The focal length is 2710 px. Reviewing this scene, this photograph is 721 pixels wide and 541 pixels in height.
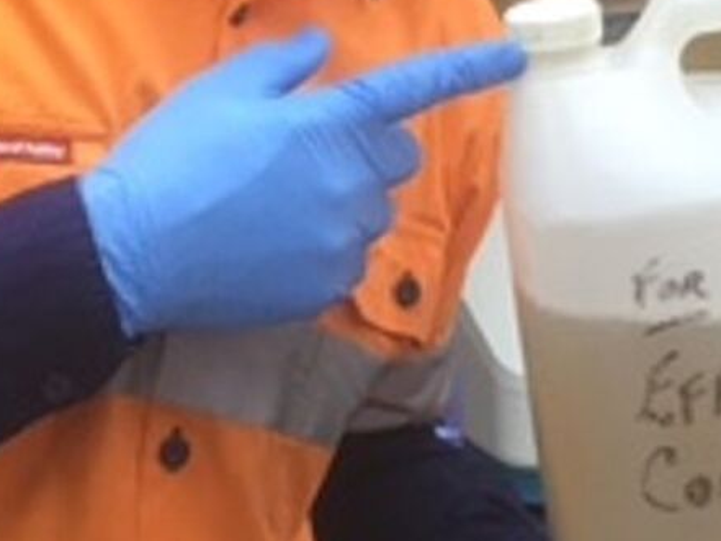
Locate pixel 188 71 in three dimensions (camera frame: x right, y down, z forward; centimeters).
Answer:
(-9, -11, 144)

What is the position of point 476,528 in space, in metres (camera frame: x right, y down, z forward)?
(0.07, 0.16, 1.64)

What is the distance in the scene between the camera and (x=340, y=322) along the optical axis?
151cm

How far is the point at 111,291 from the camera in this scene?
1.25m

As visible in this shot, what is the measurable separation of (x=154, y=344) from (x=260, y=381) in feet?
0.26

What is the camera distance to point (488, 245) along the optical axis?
2.28 m

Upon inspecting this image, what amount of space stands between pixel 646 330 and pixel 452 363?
31 centimetres

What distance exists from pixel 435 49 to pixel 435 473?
11.2 inches

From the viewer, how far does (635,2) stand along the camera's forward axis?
3.16 m

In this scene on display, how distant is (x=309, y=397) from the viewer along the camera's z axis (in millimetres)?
1504

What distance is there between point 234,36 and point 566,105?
0.21m

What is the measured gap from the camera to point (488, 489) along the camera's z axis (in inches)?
65.8

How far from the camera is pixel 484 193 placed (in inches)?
63.1

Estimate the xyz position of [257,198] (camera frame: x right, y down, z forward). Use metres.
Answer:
(-0.05, -0.03, 1.28)

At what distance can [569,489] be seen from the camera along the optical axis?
141 centimetres

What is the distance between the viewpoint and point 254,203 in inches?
50.3
